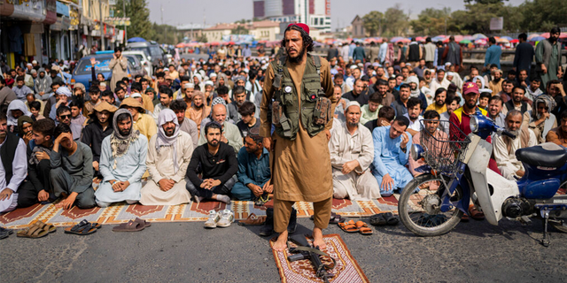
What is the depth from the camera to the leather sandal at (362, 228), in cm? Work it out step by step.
Edges: (357, 221), (369, 234)
True span parallel to the image plane ≈ 17.9 cm
Apparent span = √((369 − 357)² + (234 − 221)²) = 18 px
Focal length ≈ 480 px
Depth = focal length × true span ÷ apparent span = 480 × 17.9 ÷ 18 = 477.3 cm
